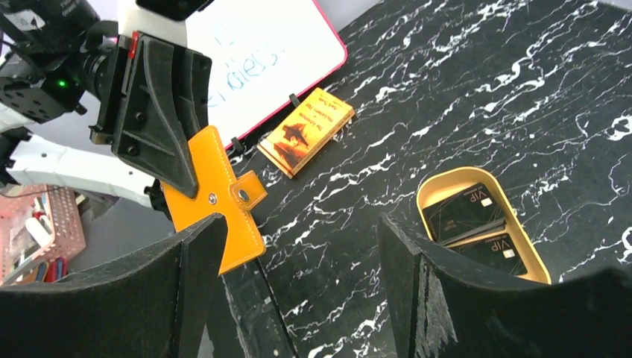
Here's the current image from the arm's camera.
| farther one between the spot at [59, 110] and the spot at [436, 239] | The spot at [436, 239]. |
| the spot at [59, 110] distance from the spot at [552, 107] | 61.8 centimetres. |
| viewer distance to the spot at [103, 203] | 81.8 centimetres. |
| 3D dist the spot at [103, 203] to the spot at [481, 302] | 95.3 centimetres. |
| the spot at [552, 107] camera depth | 46.5 centimetres. |
| the spot at [506, 223] depth value | 40.0 centimetres. |
